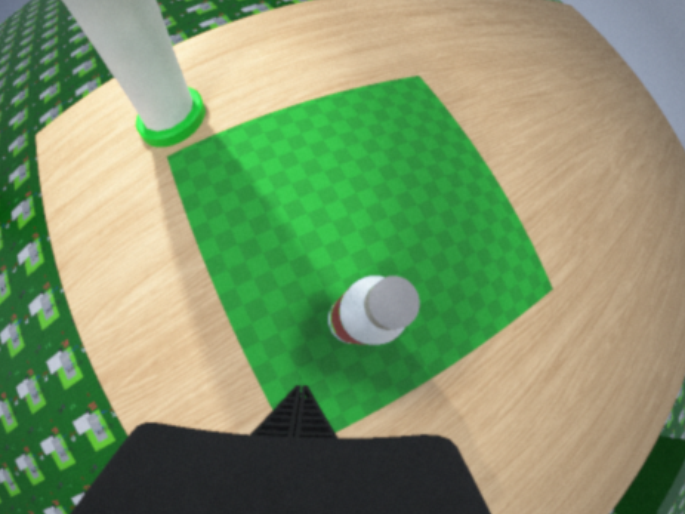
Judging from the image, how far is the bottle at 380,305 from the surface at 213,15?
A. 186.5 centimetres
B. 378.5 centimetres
A. 186.5 centimetres
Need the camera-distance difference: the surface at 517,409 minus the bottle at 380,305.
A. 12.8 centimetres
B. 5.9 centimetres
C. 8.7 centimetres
A. 12.8 centimetres
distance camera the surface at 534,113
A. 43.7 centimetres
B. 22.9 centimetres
A. 43.7 centimetres
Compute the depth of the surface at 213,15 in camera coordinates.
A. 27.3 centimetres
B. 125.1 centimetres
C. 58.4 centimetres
B. 125.1 centimetres
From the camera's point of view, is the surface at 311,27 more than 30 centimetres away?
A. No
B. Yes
B. Yes
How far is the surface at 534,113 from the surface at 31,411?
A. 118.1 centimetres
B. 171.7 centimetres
B. 171.7 centimetres
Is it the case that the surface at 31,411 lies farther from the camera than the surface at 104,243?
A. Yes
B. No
A. Yes
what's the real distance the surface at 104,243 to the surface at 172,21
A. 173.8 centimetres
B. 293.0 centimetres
A. 173.8 centimetres
